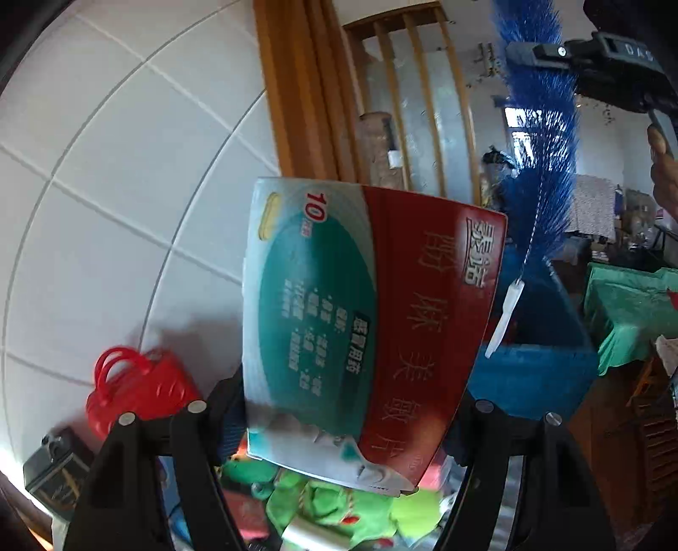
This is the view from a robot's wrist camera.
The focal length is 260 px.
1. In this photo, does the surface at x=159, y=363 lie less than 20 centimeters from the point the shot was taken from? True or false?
false
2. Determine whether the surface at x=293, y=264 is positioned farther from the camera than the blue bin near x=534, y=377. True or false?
false
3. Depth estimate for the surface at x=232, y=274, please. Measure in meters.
0.805 meters
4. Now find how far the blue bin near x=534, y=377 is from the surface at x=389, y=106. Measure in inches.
67.6 inches
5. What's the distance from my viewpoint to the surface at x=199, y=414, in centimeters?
6.7 centimeters
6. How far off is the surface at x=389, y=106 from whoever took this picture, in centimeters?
137.3 centimeters
